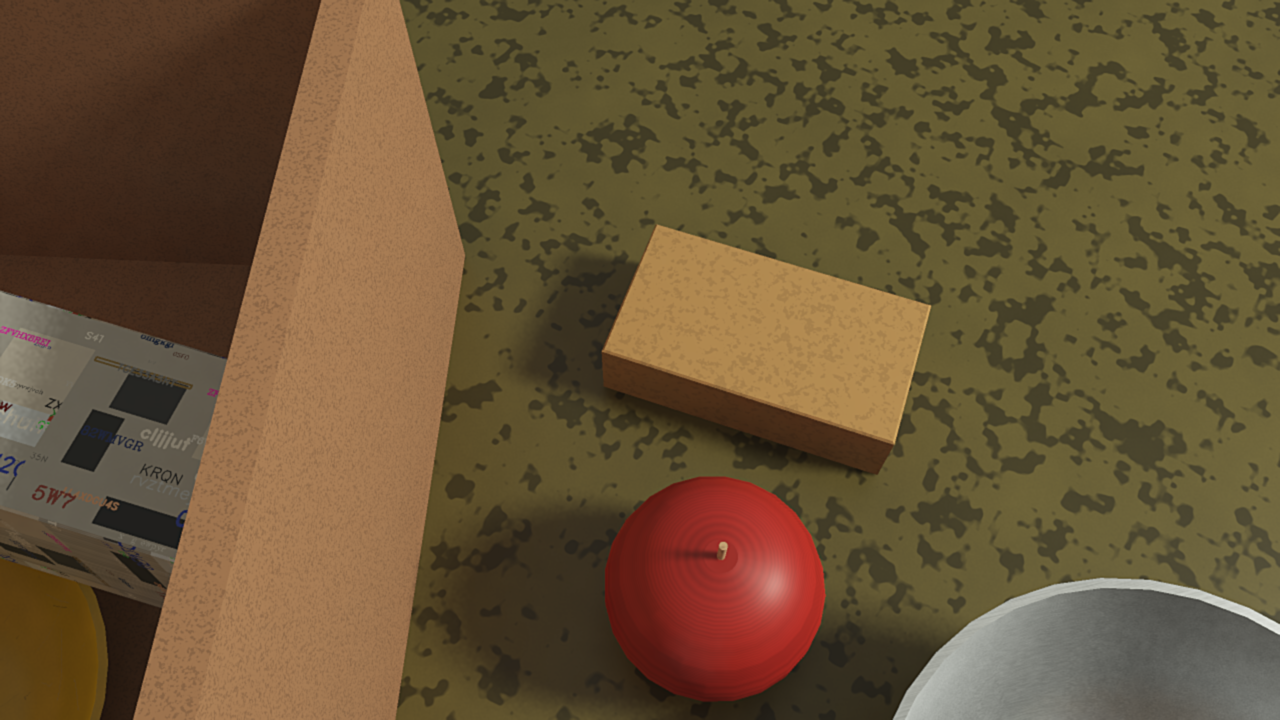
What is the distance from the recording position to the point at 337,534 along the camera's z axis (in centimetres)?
28.9

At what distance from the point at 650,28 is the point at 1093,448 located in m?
0.283

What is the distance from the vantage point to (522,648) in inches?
14.82

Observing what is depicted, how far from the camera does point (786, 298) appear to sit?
1.340ft

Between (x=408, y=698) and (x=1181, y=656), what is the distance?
0.259 m

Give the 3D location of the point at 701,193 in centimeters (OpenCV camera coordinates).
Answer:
(2.8, -7.5, 47.1)

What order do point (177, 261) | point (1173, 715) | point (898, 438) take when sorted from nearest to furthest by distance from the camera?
point (1173, 715) < point (898, 438) < point (177, 261)

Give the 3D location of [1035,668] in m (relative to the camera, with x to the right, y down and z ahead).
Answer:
(0.131, 0.102, 0.348)

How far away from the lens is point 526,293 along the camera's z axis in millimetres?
446

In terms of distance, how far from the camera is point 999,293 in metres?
0.447

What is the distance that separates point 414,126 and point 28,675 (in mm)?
233

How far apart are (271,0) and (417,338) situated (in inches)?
4.72

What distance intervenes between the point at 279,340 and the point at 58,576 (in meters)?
0.188

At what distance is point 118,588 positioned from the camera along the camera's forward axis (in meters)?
0.343

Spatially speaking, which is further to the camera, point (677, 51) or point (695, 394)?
point (677, 51)

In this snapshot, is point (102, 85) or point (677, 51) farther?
point (677, 51)

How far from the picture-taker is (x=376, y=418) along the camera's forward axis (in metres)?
0.323

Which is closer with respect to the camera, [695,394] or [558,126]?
[695,394]

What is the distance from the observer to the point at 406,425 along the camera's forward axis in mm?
362

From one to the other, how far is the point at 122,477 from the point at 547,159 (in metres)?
0.244

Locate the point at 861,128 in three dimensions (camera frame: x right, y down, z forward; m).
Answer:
(0.103, -0.108, 0.488)

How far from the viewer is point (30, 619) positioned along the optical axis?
14.61 inches

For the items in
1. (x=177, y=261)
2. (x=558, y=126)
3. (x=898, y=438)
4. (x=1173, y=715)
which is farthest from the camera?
(x=558, y=126)
